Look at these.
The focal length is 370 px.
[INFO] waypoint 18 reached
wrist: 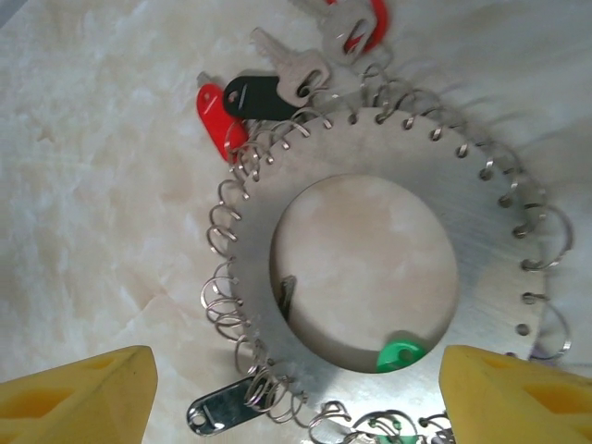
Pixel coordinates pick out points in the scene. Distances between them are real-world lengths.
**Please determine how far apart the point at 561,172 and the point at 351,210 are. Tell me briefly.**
Roughly 7.9 centimetres.

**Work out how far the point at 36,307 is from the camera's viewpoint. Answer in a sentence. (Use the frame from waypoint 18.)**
It's 33.3 centimetres away.

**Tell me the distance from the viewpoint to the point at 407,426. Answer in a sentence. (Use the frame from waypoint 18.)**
It's 15.1 centimetres away.

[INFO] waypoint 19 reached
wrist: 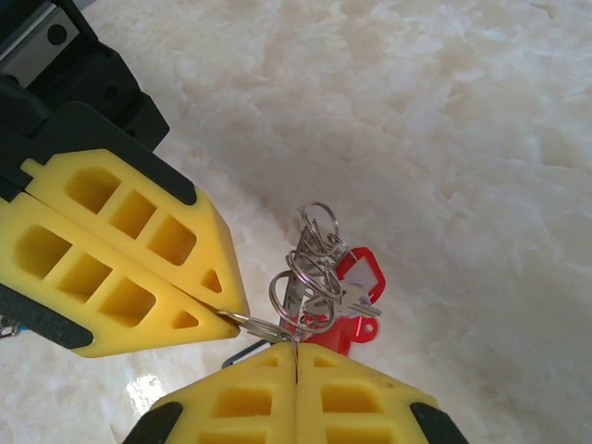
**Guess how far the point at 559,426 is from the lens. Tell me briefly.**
Roughly 19.9 centimetres.

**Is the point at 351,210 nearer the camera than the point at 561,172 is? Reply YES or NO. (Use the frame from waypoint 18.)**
NO.

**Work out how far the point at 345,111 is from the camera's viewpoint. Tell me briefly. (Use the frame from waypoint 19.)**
Depth: 33.1 centimetres.

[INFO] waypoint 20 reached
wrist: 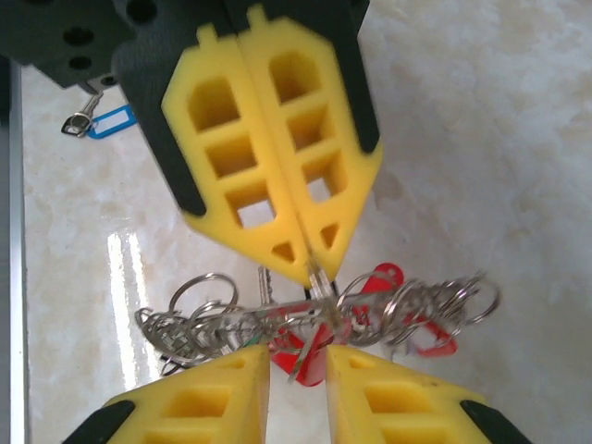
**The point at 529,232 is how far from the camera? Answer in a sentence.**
It's roughly 27.0 centimetres from the lens.

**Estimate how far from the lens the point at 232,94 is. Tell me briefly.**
Somewhere near 8.0 centimetres.

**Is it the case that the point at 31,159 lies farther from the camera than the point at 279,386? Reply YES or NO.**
YES.

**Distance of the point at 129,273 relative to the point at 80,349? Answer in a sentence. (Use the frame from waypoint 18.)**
I get 10.1 centimetres.

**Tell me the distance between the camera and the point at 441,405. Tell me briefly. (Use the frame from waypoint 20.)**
Approximately 6.2 centimetres.

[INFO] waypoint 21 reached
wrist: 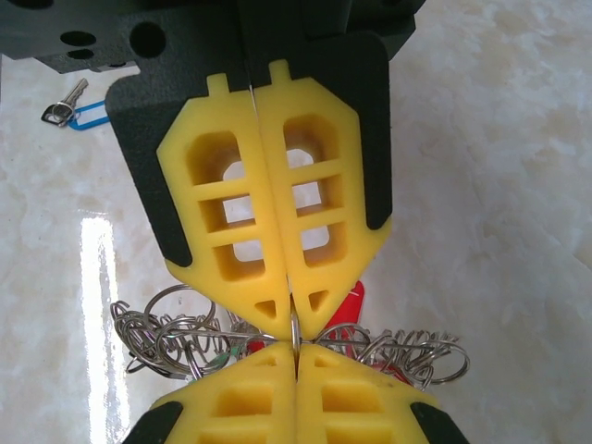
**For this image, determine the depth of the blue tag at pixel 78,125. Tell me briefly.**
About 30.4 centimetres from the camera.

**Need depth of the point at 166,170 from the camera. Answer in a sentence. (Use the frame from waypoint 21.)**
The depth is 7.3 centimetres.

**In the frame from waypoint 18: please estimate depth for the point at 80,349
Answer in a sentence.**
I'd say 29.7 centimetres.

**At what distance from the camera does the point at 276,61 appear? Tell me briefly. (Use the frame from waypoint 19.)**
About 38.2 centimetres.

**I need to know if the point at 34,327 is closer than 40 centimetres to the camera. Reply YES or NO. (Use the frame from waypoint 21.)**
YES.

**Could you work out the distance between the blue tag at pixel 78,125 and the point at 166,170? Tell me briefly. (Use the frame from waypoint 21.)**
Looks like 28.9 centimetres.

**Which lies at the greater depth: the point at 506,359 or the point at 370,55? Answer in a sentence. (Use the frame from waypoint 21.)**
The point at 506,359 is more distant.

